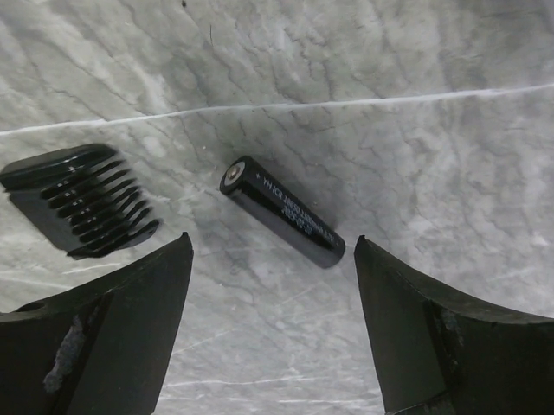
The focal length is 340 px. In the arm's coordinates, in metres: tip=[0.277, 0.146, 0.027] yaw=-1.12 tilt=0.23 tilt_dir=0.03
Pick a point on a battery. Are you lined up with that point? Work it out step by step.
Battery: at (247, 183)
Where the gripper would land: (269, 221)
Offset right in the image ≈ -0.008 m
Offset up in the image ≈ 0.035 m
Image right, in the arm's axes = (cos(yaw), sin(yaw)) = (cos(-1.12), sin(-1.12)) = (0.436, -0.900)
Image up, in the arm's axes = (-sin(yaw), cos(yaw)) = (0.900, 0.436)
Move = offset right · image right + offset up · image up = -0.008 · (0.436, -0.900) + 0.035 · (0.900, 0.436) = (0.028, 0.022) m
Target = tip + move = (0.277, 0.146) + (0.028, 0.022) = (0.305, 0.168) m
Distance to move = √(0.028² + 0.022²) = 0.036 m
Lined up (within 0.02 m)? 0.036 ≥ 0.02, so no
